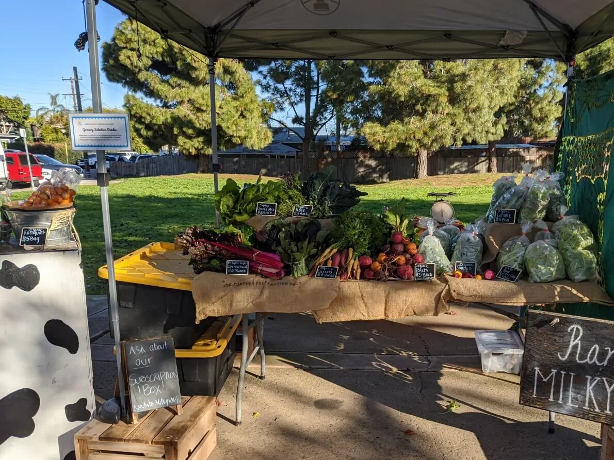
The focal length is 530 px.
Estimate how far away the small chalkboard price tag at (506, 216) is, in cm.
441.4
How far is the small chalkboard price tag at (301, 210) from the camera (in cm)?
462.9
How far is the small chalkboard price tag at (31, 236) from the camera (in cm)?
283.6
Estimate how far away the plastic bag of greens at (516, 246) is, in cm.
401.2
